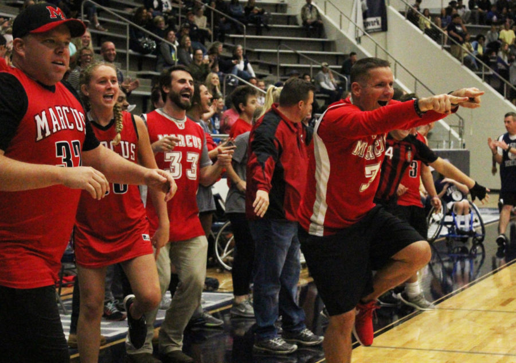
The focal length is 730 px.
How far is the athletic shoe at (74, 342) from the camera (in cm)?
523.4
